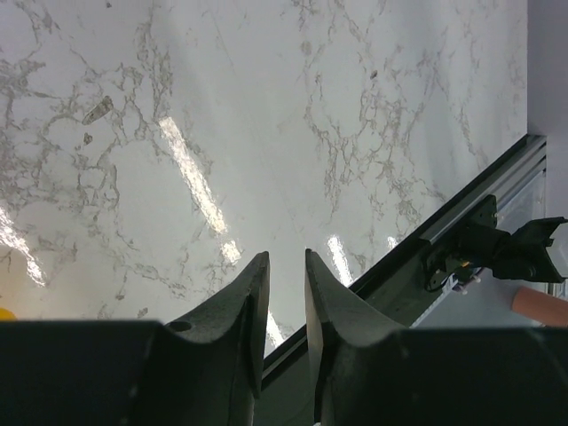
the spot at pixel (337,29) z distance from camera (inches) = 13.6
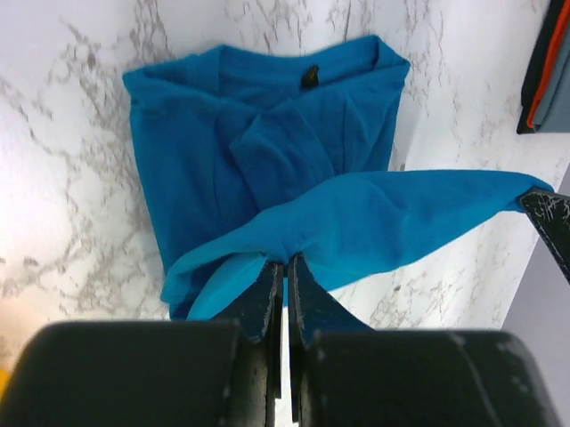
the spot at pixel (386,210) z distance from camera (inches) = 7.6
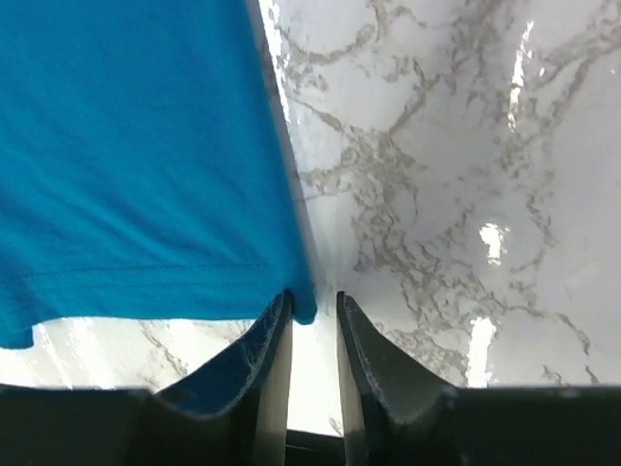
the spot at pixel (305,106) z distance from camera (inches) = 4.9
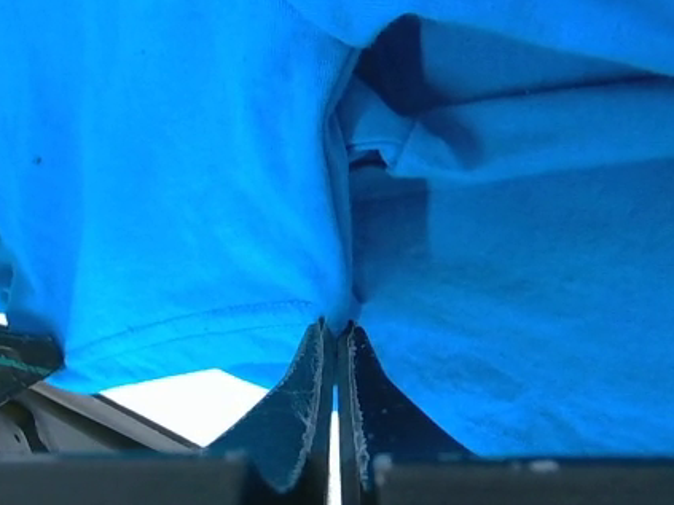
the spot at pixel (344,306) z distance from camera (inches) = 6.0
